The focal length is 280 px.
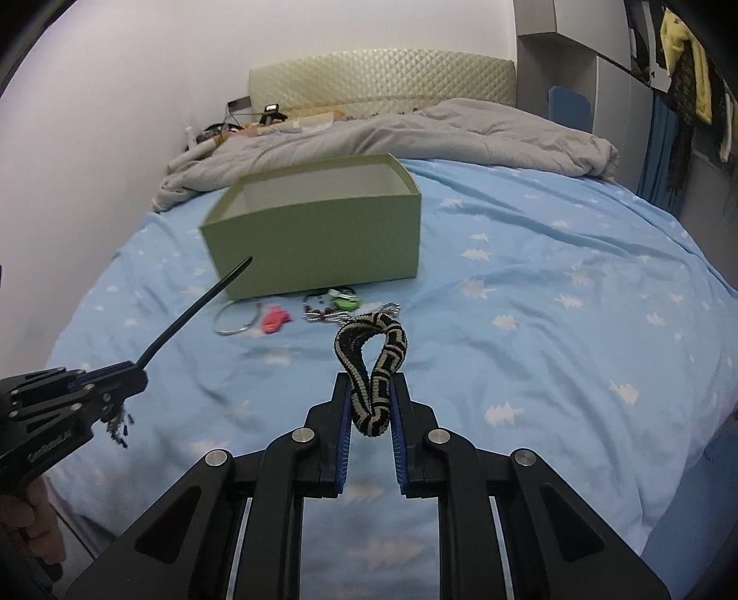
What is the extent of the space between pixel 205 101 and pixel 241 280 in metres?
1.957

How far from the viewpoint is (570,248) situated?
0.362m

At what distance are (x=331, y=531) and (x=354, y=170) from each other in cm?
43.6

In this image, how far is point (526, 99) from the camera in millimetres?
1311

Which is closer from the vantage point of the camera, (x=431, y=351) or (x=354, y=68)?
(x=431, y=351)

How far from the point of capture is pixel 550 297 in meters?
0.288

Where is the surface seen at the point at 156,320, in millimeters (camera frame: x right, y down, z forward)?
(-291, 18, 316)

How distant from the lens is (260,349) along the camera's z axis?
0.267m

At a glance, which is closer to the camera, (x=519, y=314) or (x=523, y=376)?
(x=523, y=376)

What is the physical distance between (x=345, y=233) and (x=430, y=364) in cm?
15.4

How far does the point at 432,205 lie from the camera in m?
0.463

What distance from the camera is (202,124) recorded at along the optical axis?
4.706 ft

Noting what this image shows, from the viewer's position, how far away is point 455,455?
6.8 cm

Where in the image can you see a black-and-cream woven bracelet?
[369, 356]

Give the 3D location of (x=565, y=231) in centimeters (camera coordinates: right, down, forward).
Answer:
(33.6, -12.8, 37.9)

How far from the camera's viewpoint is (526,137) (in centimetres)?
72.5

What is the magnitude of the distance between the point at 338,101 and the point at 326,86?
0.134 meters

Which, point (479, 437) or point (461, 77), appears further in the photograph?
point (461, 77)
